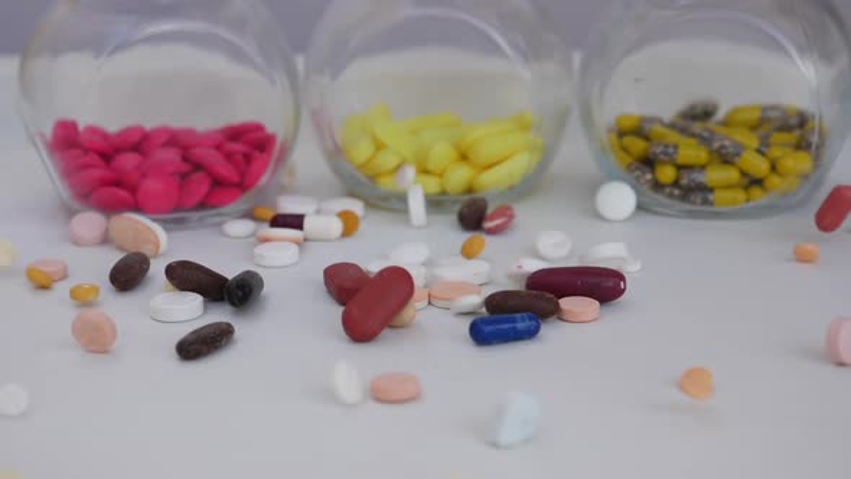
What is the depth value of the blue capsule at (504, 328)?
Approx. 12.9 inches.

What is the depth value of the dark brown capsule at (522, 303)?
Approx. 13.2 inches.

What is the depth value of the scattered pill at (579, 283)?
Approx. 13.7 inches.

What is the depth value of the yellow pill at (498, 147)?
Approx. 16.4 inches.

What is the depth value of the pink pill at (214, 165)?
Approx. 16.0 inches.

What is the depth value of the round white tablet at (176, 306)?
Approx. 13.4 inches.

